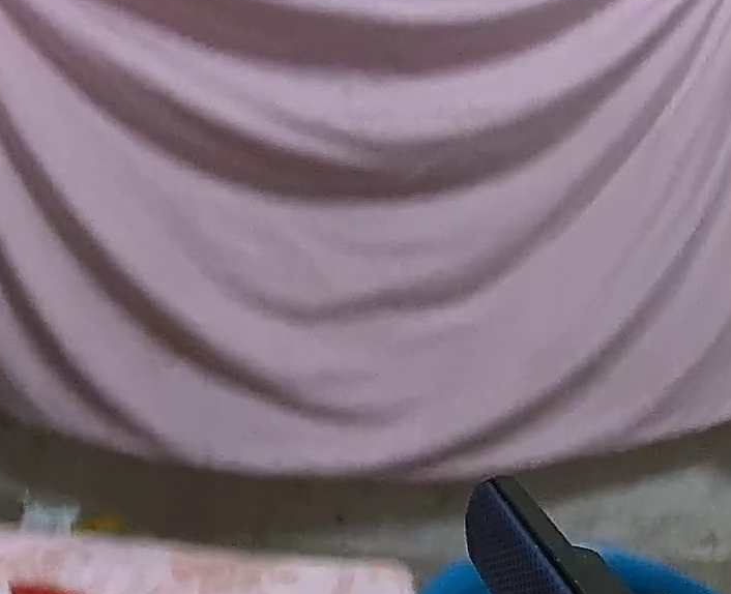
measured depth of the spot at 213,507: 1172 mm
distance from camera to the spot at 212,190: 1011 mm
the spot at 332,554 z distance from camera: 1185 mm
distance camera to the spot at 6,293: 972 mm
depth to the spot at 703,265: 1007 mm
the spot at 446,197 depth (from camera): 1024 mm
